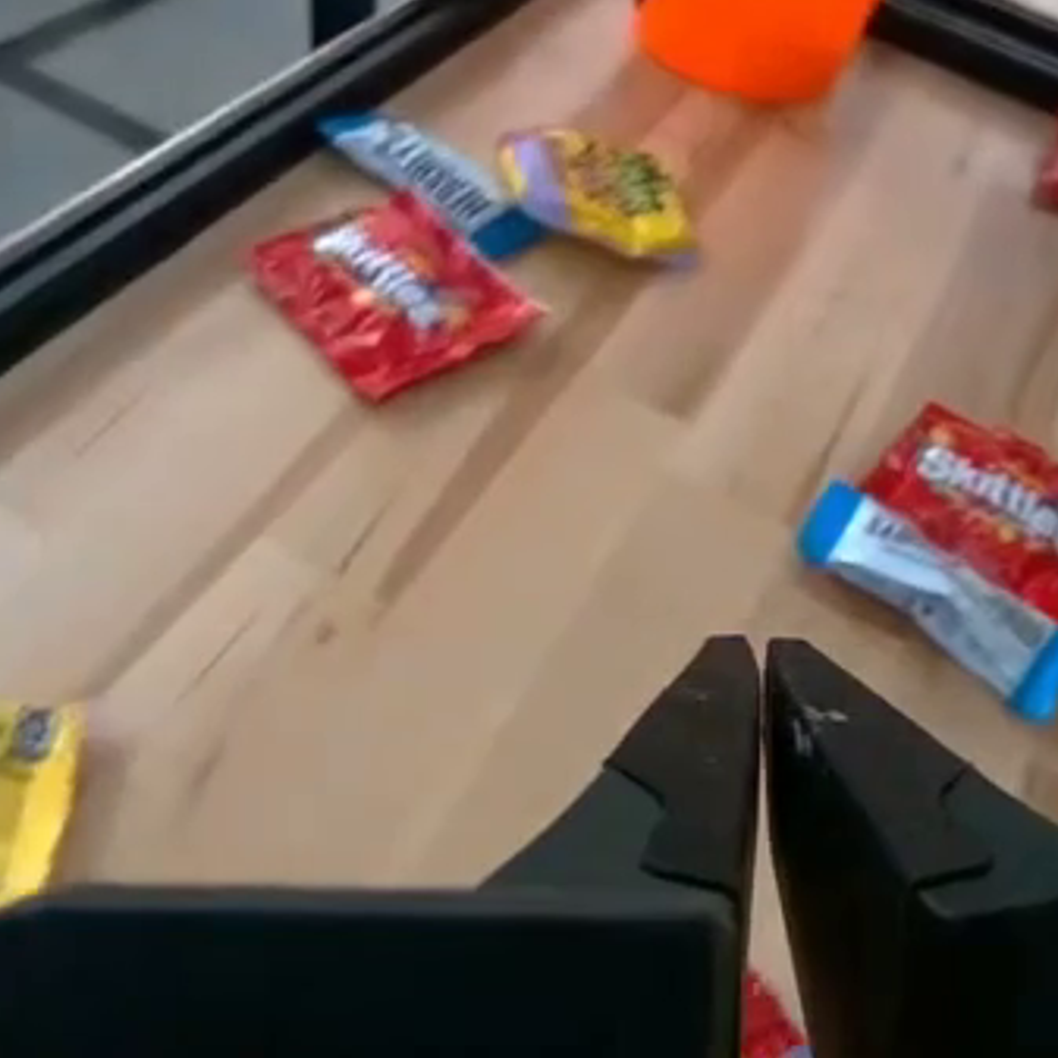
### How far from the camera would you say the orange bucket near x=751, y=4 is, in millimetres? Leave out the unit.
457

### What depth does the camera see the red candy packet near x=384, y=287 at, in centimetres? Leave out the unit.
34.3

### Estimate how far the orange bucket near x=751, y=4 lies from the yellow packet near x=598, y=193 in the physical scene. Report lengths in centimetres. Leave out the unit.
14.5

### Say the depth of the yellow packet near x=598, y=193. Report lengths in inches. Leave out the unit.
15.2

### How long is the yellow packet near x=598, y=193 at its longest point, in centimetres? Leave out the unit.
7.5

